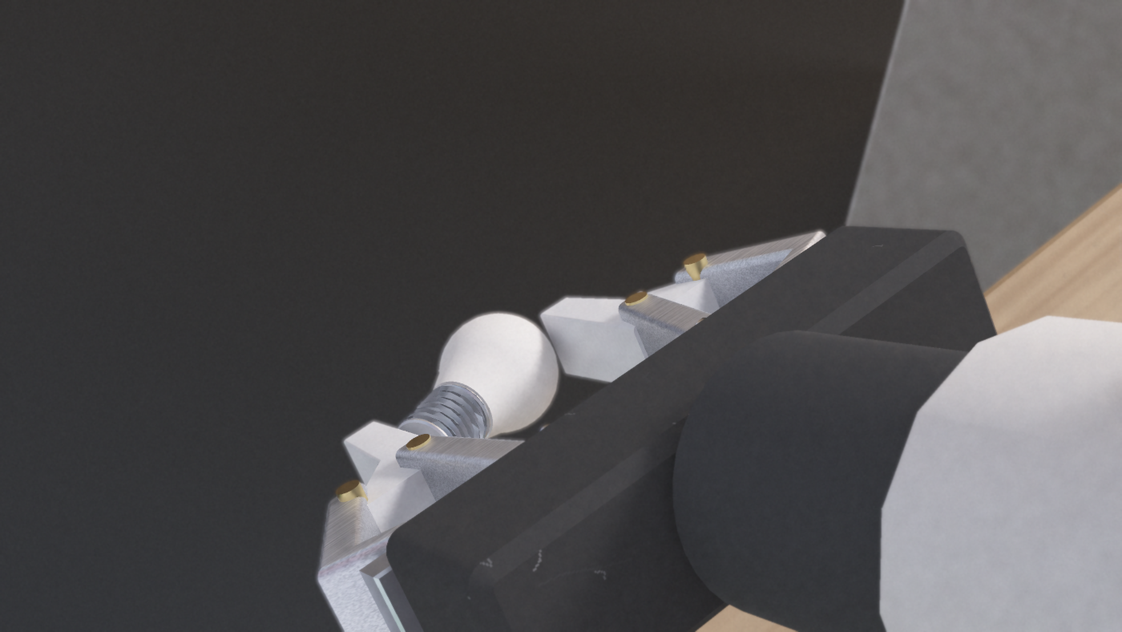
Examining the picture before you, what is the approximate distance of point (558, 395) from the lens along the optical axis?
136.4cm

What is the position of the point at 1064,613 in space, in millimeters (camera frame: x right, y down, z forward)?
(51, 30, 167)

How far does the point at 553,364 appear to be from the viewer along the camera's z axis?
32.8 centimetres

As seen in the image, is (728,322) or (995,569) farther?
(728,322)

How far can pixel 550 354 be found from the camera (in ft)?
1.075

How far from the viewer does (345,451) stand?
1.339m

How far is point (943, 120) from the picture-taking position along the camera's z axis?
44.94 inches

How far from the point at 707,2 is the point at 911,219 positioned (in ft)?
1.352

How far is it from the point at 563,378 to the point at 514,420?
3.441 feet

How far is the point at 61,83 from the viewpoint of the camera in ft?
5.009

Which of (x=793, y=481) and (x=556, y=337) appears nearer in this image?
(x=793, y=481)

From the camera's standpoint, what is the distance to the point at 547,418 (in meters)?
1.354

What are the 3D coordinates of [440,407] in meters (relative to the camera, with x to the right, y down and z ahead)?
(-0.023, 0.017, 0.311)

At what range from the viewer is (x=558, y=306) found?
0.332 metres

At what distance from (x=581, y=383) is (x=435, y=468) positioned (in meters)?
1.091

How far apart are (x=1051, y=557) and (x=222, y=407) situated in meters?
1.238

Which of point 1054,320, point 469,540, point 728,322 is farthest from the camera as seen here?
point 728,322
